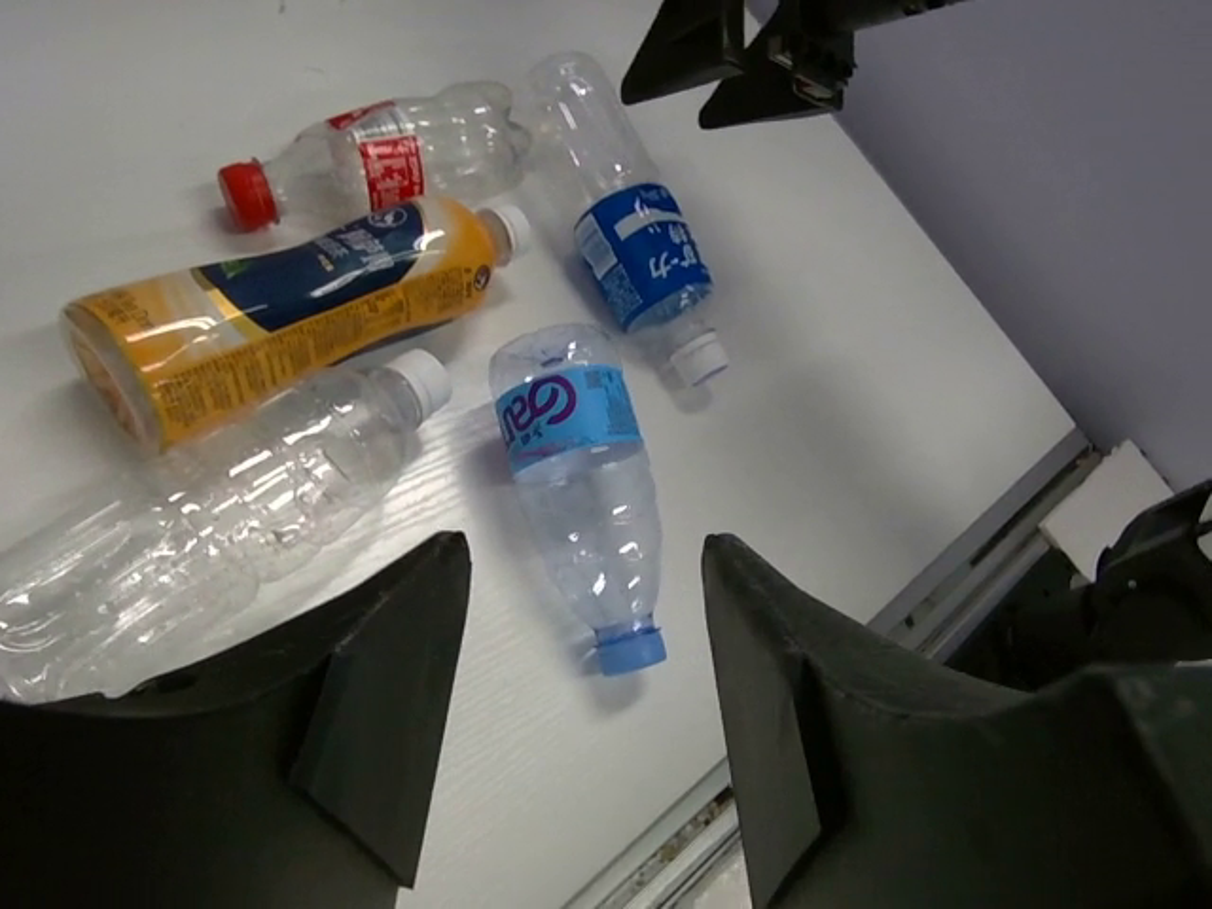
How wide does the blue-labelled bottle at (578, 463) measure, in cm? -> The span of the blue-labelled bottle at (578, 463) from edge to edge is 6 cm.
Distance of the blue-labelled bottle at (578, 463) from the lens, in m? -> The distance from the camera to the blue-labelled bottle at (578, 463) is 0.34 m.
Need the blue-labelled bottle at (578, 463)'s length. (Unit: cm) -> The estimate for the length of the blue-labelled bottle at (578, 463) is 16 cm.
